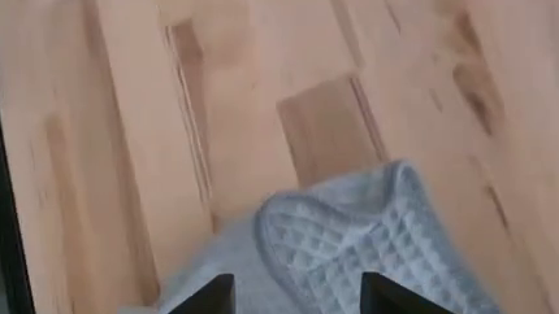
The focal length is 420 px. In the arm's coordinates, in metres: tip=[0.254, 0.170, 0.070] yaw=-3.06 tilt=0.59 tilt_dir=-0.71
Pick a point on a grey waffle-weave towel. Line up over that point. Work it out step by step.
Grey waffle-weave towel: at (334, 231)
Where the gripper would land: (363, 271)
Gap right in the picture ~ -0.010 m
Gap up in the picture ~ 0.017 m
Picture right, in the arm's axes = (cos(yaw), sin(yaw)) = (cos(-3.06), sin(-3.06)) = (-0.997, -0.082)
Picture up, in the arm's axes = (-sin(yaw), cos(yaw)) = (0.082, -0.997)
Move = gap right * picture right + gap up * picture up = -0.010 * (-0.997, -0.082) + 0.017 * (0.082, -0.997) = (0.011, -0.016) m
Target = tip + move = (0.254, 0.170) + (0.011, -0.016) = (0.265, 0.154) m
Length of the move = sqrt(0.011**2 + (-0.016)**2) = 0.019 m
Lined up before moving (within 0.02 m)? 0.019 < 0.02, so yes
